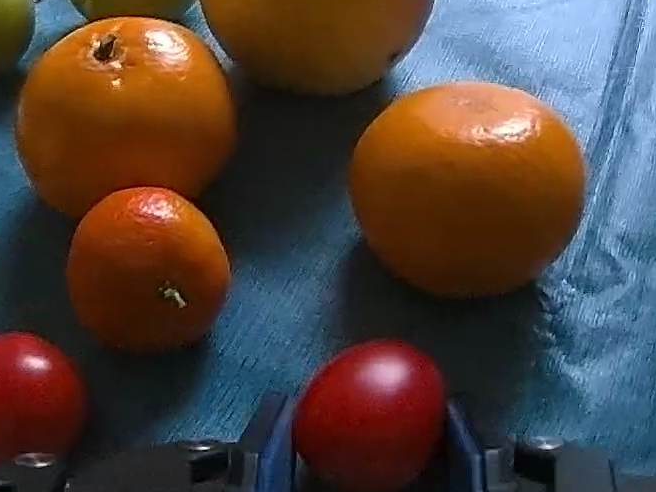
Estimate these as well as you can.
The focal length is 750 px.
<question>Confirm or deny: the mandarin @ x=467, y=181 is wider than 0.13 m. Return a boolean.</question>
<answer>false</answer>
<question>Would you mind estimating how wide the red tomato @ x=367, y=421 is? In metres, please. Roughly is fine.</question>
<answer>Best guess: 0.03 m.</answer>
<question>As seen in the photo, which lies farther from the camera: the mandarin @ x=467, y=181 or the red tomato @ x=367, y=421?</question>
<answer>The mandarin is further.</answer>
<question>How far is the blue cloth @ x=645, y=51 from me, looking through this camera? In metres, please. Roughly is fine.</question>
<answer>Roughly 0.27 m from the viewpoint.</answer>
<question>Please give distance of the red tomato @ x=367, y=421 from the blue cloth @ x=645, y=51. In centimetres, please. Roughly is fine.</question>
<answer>20 cm</answer>
